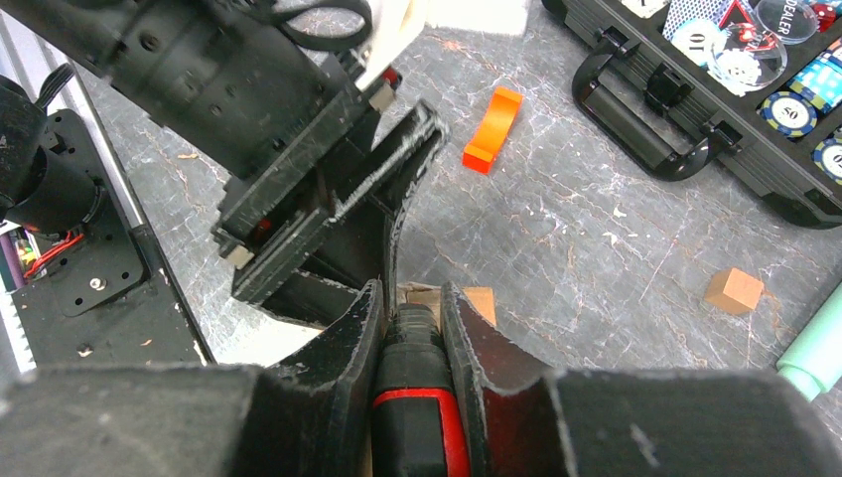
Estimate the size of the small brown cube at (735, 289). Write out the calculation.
True span: about 3.4 cm
Edge pixels: (725, 311), (744, 272)
Apparent span = sqrt((744 - 725)^2 + (311 - 272)^2) = 43 px
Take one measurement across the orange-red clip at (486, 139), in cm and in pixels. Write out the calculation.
True span: about 7.8 cm
Edge pixels: (472, 168), (511, 92)
Apparent span = sqrt((511 - 472)^2 + (168 - 92)^2) = 85 px
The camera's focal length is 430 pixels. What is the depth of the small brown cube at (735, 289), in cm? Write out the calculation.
Distance = focal length * true span / apparent span = 430 * 3.4 / 43 = 34.0 cm
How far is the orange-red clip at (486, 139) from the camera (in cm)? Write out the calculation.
Distance = focal length * true span / apparent span = 430 * 7.8 / 85 = 39.5 cm
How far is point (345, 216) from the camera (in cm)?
15.7
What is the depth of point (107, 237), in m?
0.364
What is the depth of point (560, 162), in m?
0.390
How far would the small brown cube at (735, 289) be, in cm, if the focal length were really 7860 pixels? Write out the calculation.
Distance = focal length * true span / apparent span = 7860 * 3.4 / 43 = 621.5 cm
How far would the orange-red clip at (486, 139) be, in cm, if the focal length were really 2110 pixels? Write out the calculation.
Distance = focal length * true span / apparent span = 2110 * 7.8 / 85 = 193.6 cm
